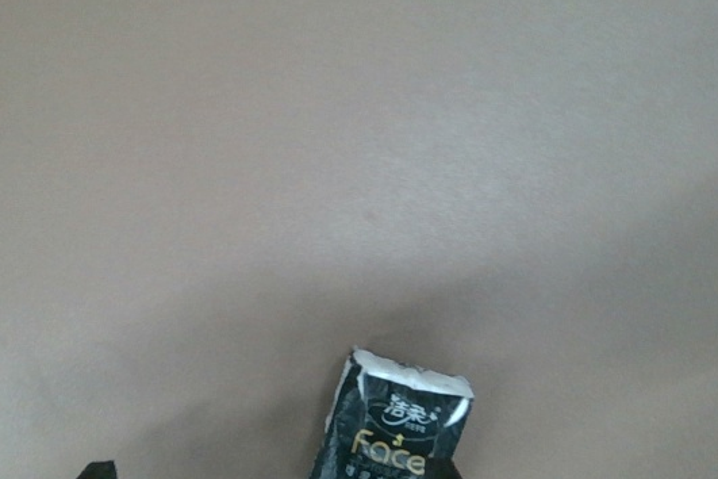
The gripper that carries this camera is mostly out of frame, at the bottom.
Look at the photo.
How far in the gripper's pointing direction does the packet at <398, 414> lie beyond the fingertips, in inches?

1.9

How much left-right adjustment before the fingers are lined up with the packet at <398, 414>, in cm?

4.9 to the right

